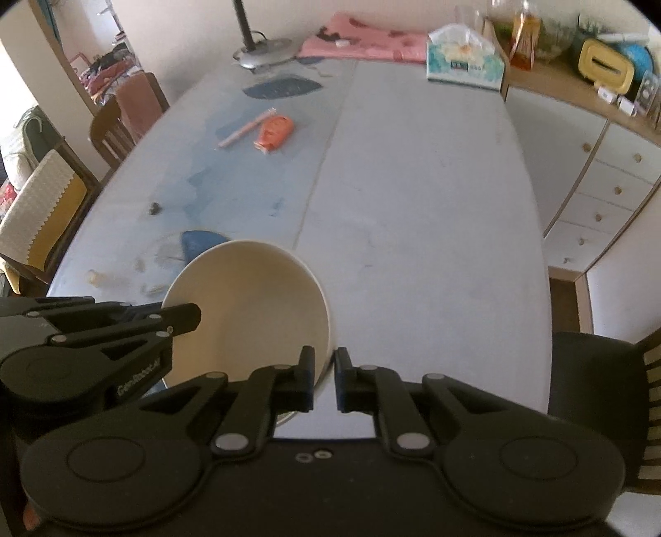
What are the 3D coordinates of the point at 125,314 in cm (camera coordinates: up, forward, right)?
(-1.9, 14.7, -11.3)

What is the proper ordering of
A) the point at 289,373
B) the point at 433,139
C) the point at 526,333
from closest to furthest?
1. the point at 289,373
2. the point at 526,333
3. the point at 433,139

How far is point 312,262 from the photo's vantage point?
34.9 cm

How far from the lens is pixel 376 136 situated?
437 mm

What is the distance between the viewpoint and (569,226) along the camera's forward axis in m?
0.753

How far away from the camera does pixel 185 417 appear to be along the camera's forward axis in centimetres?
6.2

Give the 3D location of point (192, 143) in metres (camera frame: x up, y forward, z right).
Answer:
(0.264, 0.512, -0.254)

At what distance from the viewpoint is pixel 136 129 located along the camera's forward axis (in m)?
0.905

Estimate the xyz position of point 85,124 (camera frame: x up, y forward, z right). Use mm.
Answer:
(1069, 1408, -1630)

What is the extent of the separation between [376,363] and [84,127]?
2.316m

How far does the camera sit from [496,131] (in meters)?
0.415

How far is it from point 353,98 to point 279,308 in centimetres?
48.3

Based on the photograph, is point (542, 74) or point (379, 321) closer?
point (379, 321)

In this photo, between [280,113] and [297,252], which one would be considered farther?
[280,113]

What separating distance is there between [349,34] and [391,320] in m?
0.799

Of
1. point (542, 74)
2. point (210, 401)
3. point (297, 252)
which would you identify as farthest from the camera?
point (542, 74)

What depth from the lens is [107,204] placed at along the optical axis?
48.2 cm

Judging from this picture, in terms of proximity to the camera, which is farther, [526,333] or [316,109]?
[316,109]

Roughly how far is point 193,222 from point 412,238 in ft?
0.987

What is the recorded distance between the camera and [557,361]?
50.2cm

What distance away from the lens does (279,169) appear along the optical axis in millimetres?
432

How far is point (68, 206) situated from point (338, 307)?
2004 mm

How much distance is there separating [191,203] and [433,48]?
533 mm
